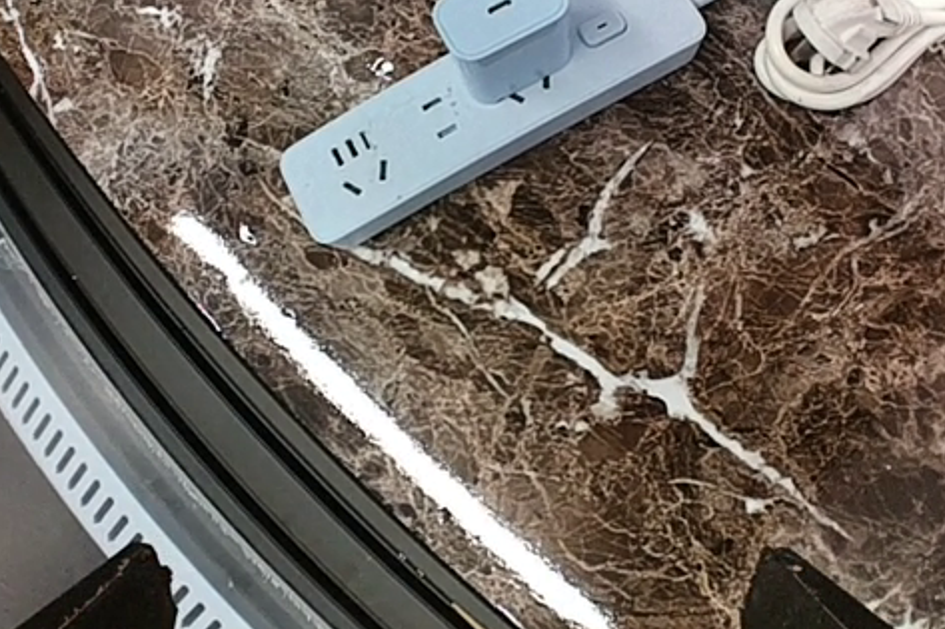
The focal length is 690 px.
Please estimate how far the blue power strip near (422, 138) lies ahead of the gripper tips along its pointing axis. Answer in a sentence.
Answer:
Along where the gripper points, the separation between its tips and the blue power strip near (422, 138) is 185 mm.
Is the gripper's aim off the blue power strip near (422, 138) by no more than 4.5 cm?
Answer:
Yep
